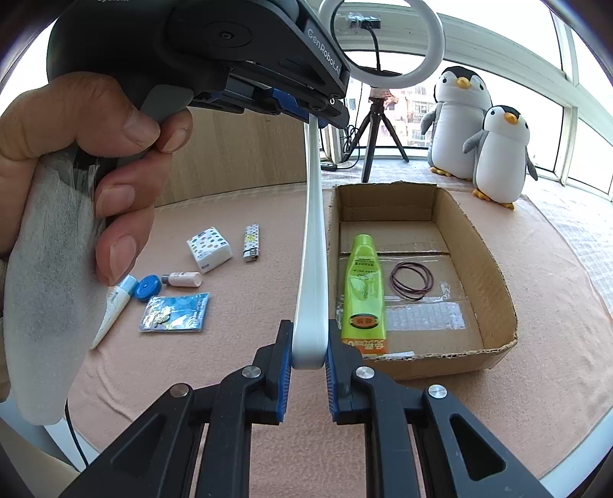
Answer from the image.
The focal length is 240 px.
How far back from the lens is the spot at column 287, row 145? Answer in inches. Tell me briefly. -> Close to 18.4 inches.
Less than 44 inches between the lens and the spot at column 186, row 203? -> Yes.
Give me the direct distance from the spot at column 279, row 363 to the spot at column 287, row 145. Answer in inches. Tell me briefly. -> Roughly 19.2 inches in a straight line.
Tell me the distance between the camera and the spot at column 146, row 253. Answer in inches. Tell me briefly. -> I'd estimate 15.8 inches.
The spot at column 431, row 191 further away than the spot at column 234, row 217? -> No.
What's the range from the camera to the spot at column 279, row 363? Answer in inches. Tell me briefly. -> Looks like 3.2 inches.
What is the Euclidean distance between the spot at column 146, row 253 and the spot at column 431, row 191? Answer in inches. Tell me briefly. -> roughly 20.9 inches
